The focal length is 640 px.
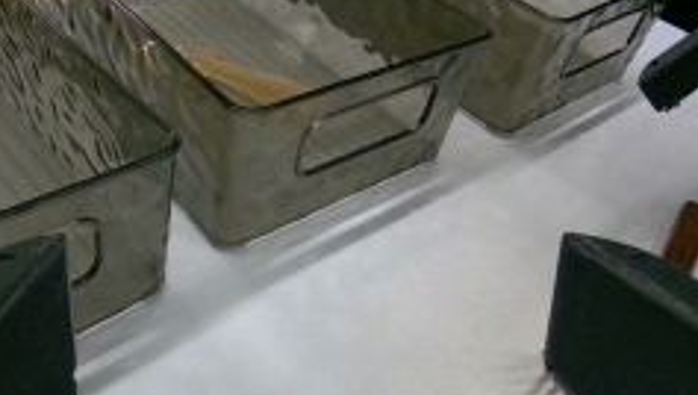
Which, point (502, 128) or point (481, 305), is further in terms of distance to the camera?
point (502, 128)

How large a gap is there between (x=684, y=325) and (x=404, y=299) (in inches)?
8.22

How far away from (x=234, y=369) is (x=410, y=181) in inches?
6.00

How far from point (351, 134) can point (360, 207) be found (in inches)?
2.21

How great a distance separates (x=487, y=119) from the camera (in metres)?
0.40

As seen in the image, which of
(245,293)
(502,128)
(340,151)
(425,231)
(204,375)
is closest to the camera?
(204,375)

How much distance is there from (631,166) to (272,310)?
0.825ft

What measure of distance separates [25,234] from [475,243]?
8.35 inches

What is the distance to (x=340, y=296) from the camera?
0.28 metres

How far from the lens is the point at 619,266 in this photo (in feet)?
0.29

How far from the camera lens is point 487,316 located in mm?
287

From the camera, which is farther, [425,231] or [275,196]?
[425,231]

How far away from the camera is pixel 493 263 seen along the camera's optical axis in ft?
1.03

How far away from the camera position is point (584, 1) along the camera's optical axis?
1.595 ft

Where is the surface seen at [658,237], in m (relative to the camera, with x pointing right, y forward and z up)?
(0.160, 0.357, -0.021)

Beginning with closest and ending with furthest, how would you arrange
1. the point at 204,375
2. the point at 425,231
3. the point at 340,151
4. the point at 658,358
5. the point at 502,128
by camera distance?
the point at 658,358, the point at 204,375, the point at 425,231, the point at 340,151, the point at 502,128

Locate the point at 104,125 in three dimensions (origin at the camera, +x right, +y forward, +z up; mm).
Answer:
(-98, 246, 29)

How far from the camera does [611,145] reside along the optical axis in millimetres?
416

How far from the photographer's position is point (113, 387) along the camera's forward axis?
0.22 m

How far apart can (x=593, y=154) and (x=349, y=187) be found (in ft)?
0.56

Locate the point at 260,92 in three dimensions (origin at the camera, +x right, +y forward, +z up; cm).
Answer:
(-5.0, 35.9, 5.9)

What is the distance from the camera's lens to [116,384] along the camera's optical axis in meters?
0.22
